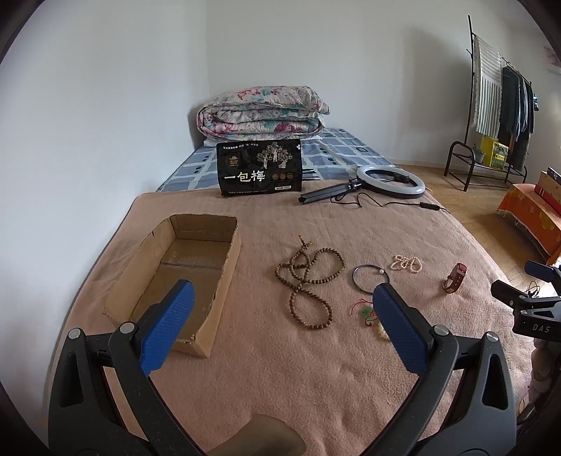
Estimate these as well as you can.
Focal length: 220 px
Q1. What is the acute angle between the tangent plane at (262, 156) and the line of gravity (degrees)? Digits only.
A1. 13

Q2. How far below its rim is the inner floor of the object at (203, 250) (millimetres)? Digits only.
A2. 56

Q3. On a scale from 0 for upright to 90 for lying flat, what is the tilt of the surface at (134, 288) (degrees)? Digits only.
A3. 11

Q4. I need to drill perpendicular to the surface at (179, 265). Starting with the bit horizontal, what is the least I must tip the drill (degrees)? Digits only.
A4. 87

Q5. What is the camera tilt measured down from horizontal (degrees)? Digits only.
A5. 36

